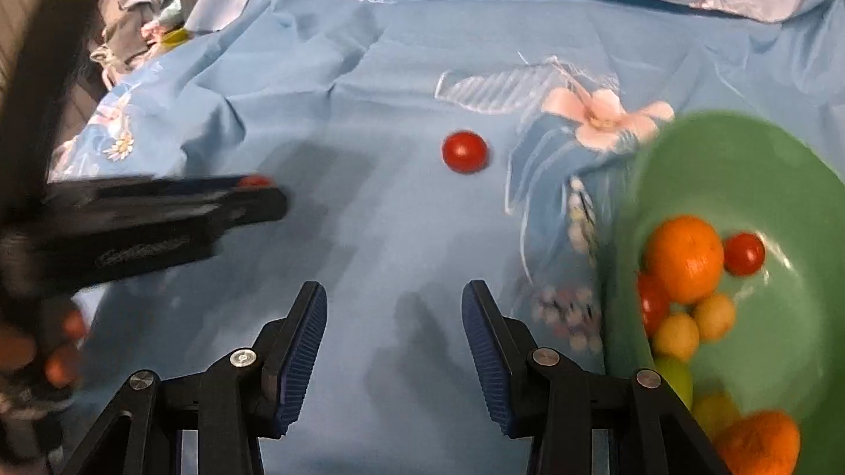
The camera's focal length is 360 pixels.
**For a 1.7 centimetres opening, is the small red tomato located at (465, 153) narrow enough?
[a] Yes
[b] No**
[b] No

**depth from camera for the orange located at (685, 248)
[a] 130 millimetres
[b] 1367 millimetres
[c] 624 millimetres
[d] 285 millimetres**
[a] 130 millimetres

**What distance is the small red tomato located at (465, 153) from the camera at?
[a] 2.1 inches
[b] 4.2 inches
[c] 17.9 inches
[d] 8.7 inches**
[d] 8.7 inches

